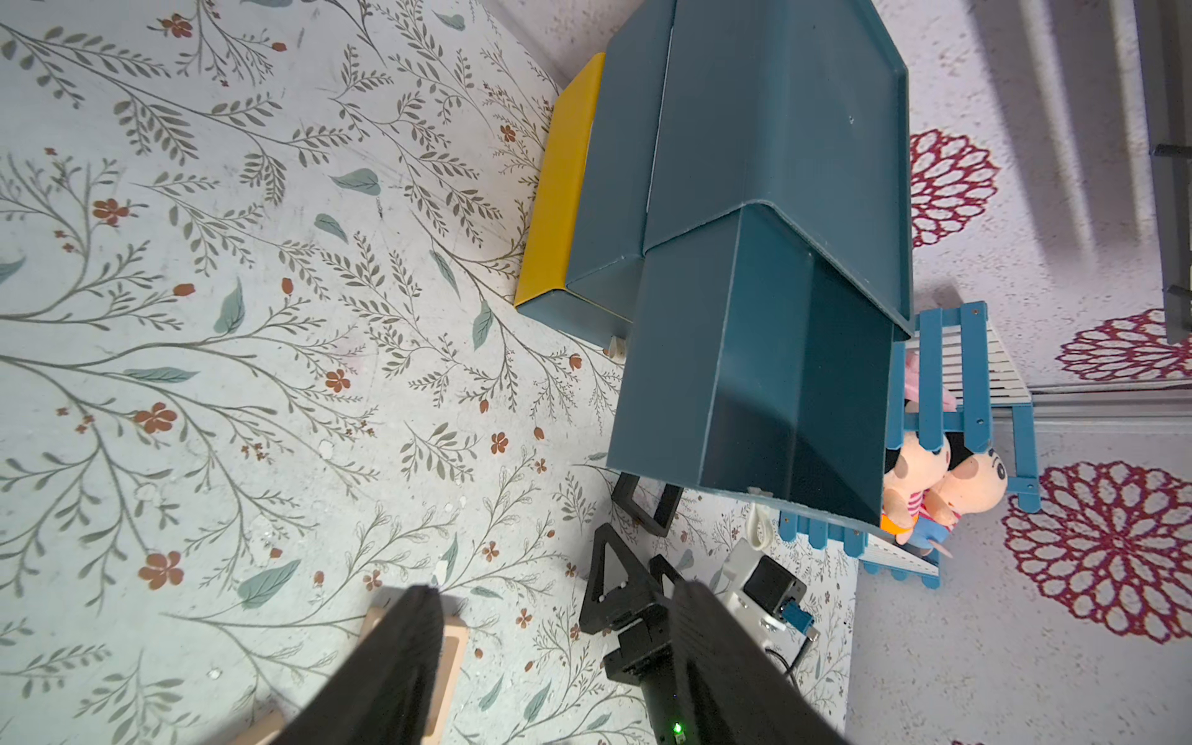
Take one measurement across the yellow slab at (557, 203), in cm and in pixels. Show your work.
Real size ≈ 19.5 cm
Opposite edges: (539, 296), (586, 65)
Apparent size = sqrt((586 - 539)^2 + (296 - 65)^2) = 236 px
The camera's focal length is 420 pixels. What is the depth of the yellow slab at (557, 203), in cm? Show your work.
Depth = focal length * real size / apparent size = 420 * 19.5 / 236 = 34.7 cm
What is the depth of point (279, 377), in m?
0.256
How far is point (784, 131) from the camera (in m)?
0.199
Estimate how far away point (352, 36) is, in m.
0.298
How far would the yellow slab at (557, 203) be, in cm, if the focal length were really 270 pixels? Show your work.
Depth = focal length * real size / apparent size = 270 * 19.5 / 236 = 22.3 cm
